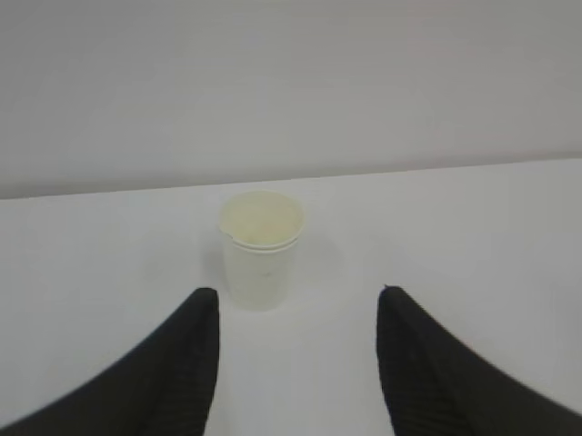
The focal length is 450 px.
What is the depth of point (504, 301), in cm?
42.2
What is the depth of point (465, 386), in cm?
7.4
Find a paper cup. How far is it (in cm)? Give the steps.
Position in the image: (261, 222)
Endpoints: (241, 306), (269, 192)
Apparent size = sqrt((269 - 241)^2 + (306 - 192)^2) = 117 px
Actual size ≈ 10.1 cm
Distance = focal length * actual size / apparent size = 450 * 10.1 / 117 = 38.8 cm
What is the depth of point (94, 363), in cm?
34.2
